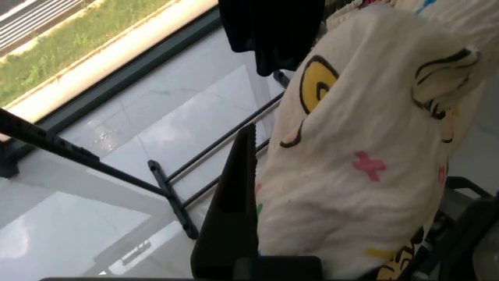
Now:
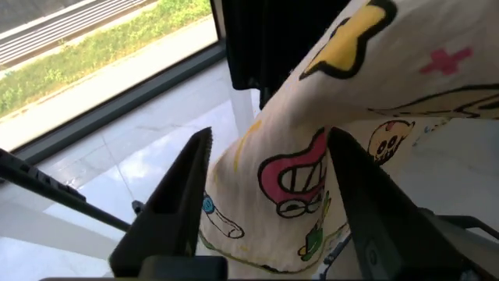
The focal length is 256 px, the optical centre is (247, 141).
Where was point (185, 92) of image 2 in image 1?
[195, 56]
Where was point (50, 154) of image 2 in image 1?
[79, 118]
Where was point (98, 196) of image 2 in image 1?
[118, 155]
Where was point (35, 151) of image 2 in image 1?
[65, 115]
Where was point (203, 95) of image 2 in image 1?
[212, 59]
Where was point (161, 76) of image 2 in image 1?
[172, 40]
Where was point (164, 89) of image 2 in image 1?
[175, 53]
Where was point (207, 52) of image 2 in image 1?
[216, 13]
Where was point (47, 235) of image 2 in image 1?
[81, 186]
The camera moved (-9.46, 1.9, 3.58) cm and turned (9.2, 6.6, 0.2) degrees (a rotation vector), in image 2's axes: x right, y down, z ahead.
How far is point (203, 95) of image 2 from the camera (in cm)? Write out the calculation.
Match in image 1: (212, 59)
Lens distortion: small
Without the rotation = (212, 59) rotated by (-9.2, -6.6, -0.2) degrees = (183, 101)
Disparity in x = 183 - 203 = -20 px
Pixels from centre = 183 - 247 = -64 px
Depth = (focal length · move right - pixels from centre · move ahead) / disparity = (256 · (-9.46) - (-64) · 3.58) / (-20) = (-2421.76 - (-229.12)) / (-20) = -2192.64 / (-20) = 109.6 cm
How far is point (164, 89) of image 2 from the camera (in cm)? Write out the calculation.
Match in image 1: (175, 53)
Lens distortion: small
Without the rotation = (175, 53) rotated by (-9.2, -6.6, -0.2) degrees = (145, 95)
Disparity in x = 145 - 164 = -19 px
Pixels from centre = 145 - 247 = -102 px
Depth = (focal length · move right - pixels from centre · move ahead) / disparity = (256 · (-9.46) - (-102) · 3.58) / (-19) = (-2421.76 - (-365.16)) / (-19) = -2056.6 / (-19) = 108.2 cm
